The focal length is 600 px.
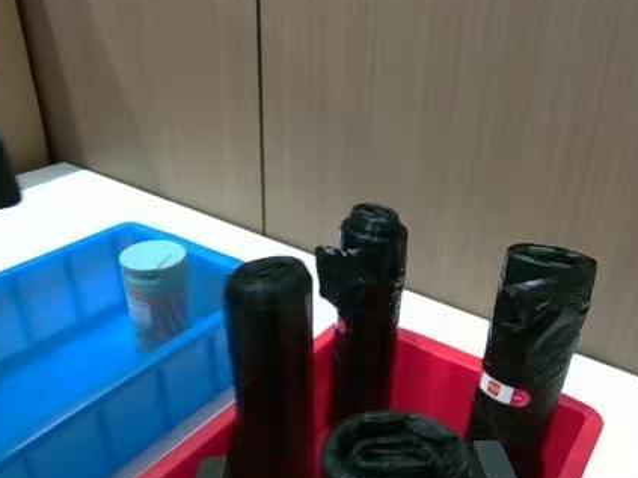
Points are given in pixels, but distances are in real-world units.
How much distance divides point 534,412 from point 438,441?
148 mm

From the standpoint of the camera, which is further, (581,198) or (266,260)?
(581,198)

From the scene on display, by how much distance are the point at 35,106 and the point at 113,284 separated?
427mm

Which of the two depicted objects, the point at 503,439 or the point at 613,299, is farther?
the point at 613,299

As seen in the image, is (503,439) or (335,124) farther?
(335,124)

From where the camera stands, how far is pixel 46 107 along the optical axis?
842 mm

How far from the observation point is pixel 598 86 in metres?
0.418

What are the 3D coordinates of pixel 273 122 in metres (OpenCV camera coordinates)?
(-0.045, -0.117, 0.613)

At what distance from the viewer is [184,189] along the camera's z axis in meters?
0.736

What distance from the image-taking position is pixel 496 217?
0.503 metres

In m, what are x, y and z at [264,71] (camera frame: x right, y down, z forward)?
(-0.053, -0.163, 0.597)

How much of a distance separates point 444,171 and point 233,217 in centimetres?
28.0

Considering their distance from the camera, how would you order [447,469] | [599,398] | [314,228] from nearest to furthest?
[447,469] < [599,398] < [314,228]

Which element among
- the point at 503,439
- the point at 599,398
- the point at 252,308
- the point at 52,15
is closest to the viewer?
the point at 252,308

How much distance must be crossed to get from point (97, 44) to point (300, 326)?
58.8cm

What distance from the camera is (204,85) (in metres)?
0.651

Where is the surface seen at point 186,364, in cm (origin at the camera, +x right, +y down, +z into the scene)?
(-8.9, 8.4, 39.6)

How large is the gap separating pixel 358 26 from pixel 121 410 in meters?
0.363

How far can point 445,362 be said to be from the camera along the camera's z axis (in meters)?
0.375

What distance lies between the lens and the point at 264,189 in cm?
65.4

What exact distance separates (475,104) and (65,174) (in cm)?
58.9

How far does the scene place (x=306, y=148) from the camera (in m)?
0.599

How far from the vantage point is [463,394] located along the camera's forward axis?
376 millimetres
